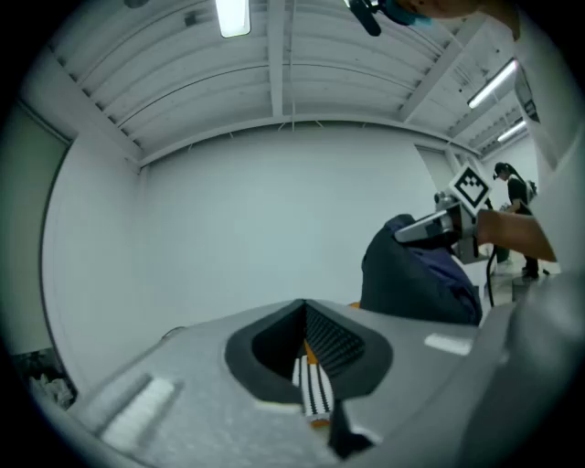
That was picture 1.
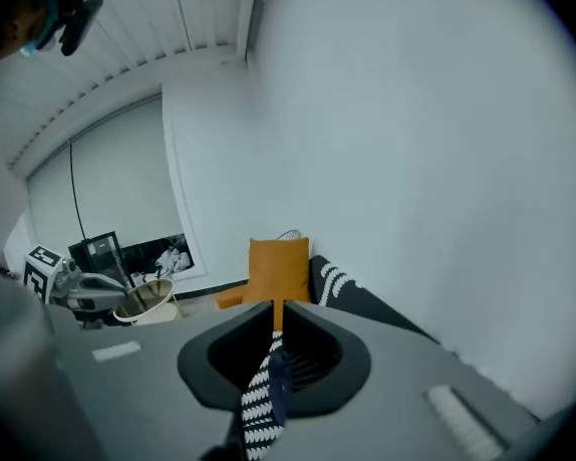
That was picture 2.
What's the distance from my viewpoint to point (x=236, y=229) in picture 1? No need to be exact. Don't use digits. One hundred forty-four centimetres.
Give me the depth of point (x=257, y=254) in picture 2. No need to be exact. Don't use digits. Ninety-four centimetres.
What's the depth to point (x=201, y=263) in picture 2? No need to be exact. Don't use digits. One hundred ninety-five centimetres.
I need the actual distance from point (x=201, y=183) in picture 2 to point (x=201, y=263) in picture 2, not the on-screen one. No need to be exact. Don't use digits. One hundred eleven centimetres.
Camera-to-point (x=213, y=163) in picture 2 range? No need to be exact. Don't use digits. One hundred sixty-eight centimetres.
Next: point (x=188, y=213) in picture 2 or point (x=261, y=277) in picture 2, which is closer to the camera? Point (x=261, y=277) in picture 2.
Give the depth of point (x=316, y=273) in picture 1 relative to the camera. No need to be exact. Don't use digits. One hundred forty centimetres.
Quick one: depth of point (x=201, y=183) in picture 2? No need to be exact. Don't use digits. One hundred seventy centimetres.
